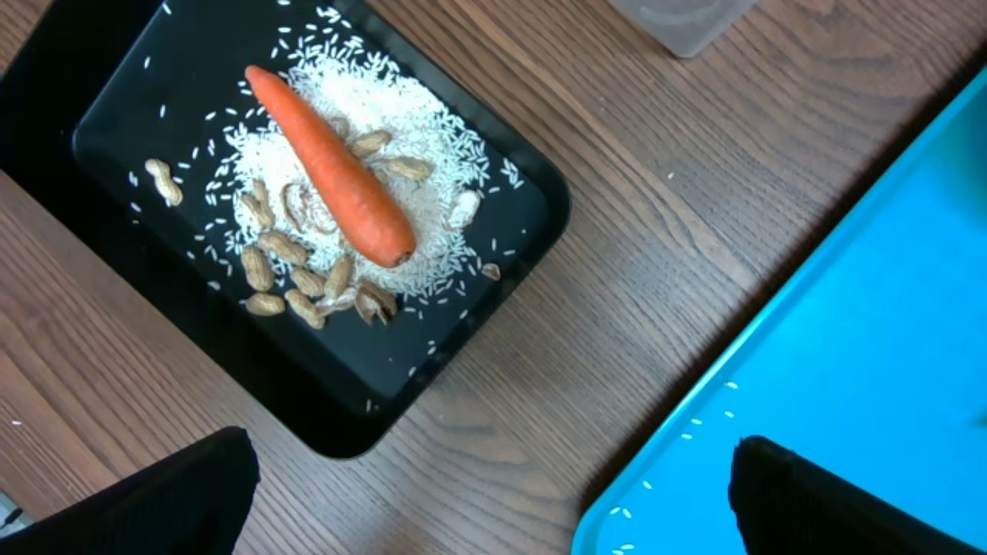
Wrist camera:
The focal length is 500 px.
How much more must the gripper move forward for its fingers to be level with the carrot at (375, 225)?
15cm forward.
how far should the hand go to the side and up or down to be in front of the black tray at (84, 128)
24cm to the left and 2cm up should do it.
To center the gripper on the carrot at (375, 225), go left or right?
It's left for the carrot at (375, 225).
